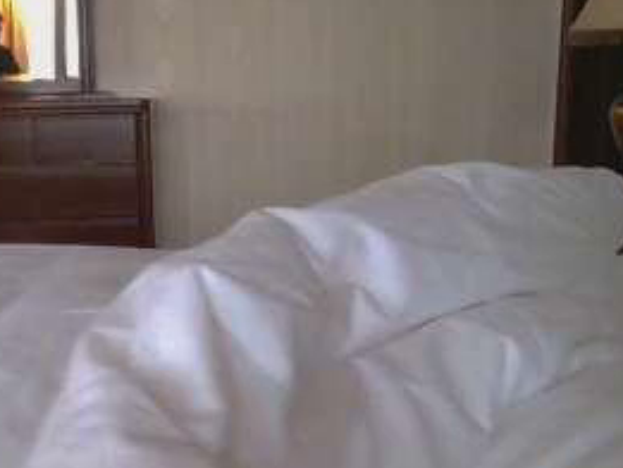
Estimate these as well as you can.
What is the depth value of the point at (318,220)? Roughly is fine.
roughly 0.64 m
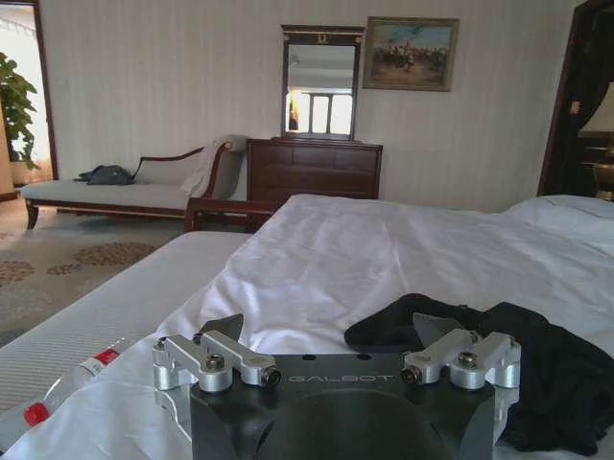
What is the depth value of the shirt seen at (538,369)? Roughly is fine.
roughly 0.41 m
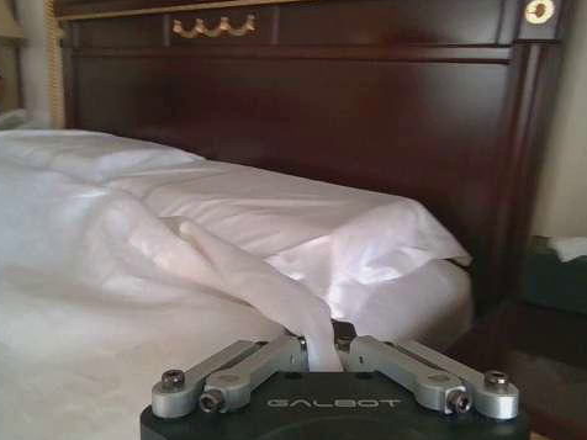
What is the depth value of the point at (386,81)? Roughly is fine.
roughly 1.09 m
